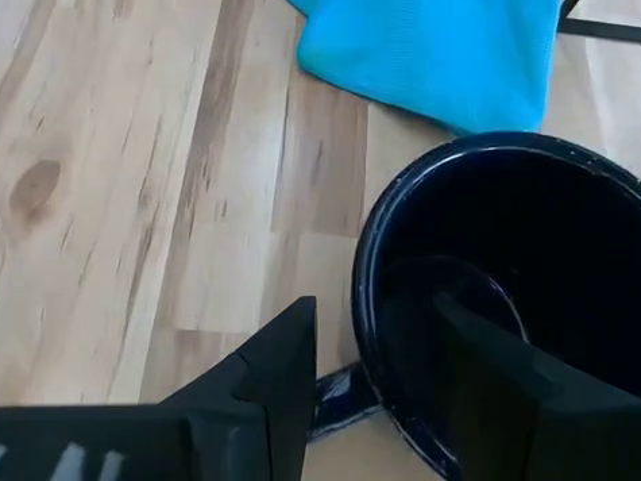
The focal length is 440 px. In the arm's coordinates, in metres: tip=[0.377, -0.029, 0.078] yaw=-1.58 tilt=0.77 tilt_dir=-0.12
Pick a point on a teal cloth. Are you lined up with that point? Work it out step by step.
Teal cloth: at (441, 54)
Spot straight below the gripper: (377, 313)
Error right in the picture: about 0.056 m
Error up in the picture: about 0.163 m
Picture right, in the arm's axes = (cos(yaw), sin(yaw)) = (cos(-1.58), sin(-1.58)) = (-0.009, -1.000)
Picture up, in the arm's axes = (-sin(yaw), cos(yaw)) = (1.000, -0.009)
Move = error right * picture right + error up * picture up = 0.056 * (-0.009, -1.000) + 0.163 * (1.000, -0.009) = (0.162, -0.057) m
Goal = tip + move = (0.377, -0.029) + (0.162, -0.057) = (0.539, -0.086) m
Distance to move = sqrt(0.162^2 + (-0.057)^2) = 0.172 m
Lined up (within 0.02 m)? 0.172 >= 0.02, so no
